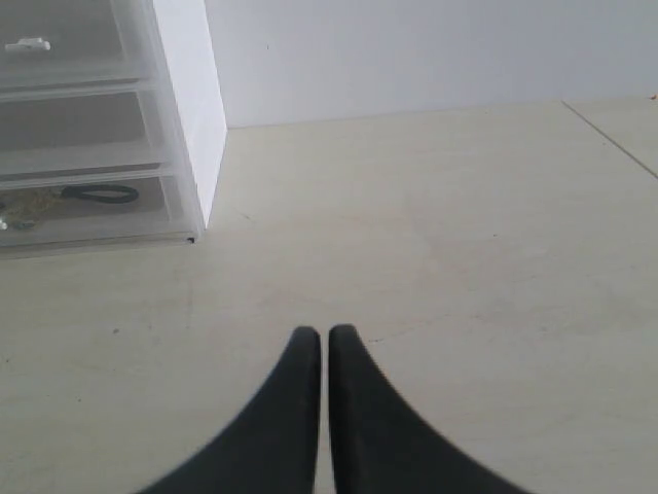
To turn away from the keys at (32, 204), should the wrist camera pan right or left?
right
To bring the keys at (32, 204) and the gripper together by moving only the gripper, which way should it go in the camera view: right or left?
left
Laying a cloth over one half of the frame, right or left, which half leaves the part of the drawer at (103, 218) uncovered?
right
